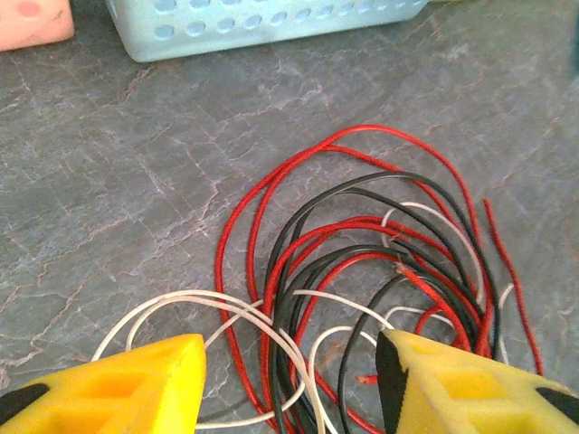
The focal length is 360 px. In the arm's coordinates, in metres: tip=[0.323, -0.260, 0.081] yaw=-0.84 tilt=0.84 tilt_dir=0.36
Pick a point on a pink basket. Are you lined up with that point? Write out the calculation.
Pink basket: at (29, 22)
Where the gripper would land if it went straight down: (236, 344)
Gap right in the picture ≈ -0.094 m
Gap up in the picture ≈ 0.127 m
Picture right, in the arm's axes = (cos(yaw), sin(yaw)) = (cos(-0.84), sin(-0.84)) = (0.667, -0.745)
Picture up, in the arm's axes = (-sin(yaw), cos(yaw)) = (0.745, 0.667)
Move = gap right × picture right + gap up × picture up = -0.094 × (0.667, -0.745) + 0.127 × (0.745, 0.667) = (0.032, 0.155) m
Target = tip + move = (0.323, -0.260) + (0.032, 0.155) = (0.355, -0.105) m
Length of the move = √(0.032² + 0.155²) = 0.158 m
Lined up (within 0.02 m)? 0.158 ≥ 0.02, so no
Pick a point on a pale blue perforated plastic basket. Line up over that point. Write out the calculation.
Pale blue perforated plastic basket: at (157, 29)
Where the gripper would land if it went straight down: (236, 344)
Gap right in the picture ≈ -0.045 m
Gap up in the picture ≈ 0.130 m
Picture right, in the arm's axes = (cos(yaw), sin(yaw)) = (cos(-0.84), sin(-0.84)) = (0.667, -0.745)
Picture up, in the arm's axes = (-sin(yaw), cos(yaw)) = (0.745, 0.667)
Move = gap right × picture right + gap up × picture up = -0.045 × (0.667, -0.745) + 0.130 × (0.745, 0.667) = (0.067, 0.120) m
Target = tip + move = (0.323, -0.260) + (0.067, 0.120) = (0.390, -0.140) m
Length of the move = √(0.067² + 0.120²) = 0.137 m
Lined up before moving (within 0.02 m)? 0.137 ≥ 0.02, so no
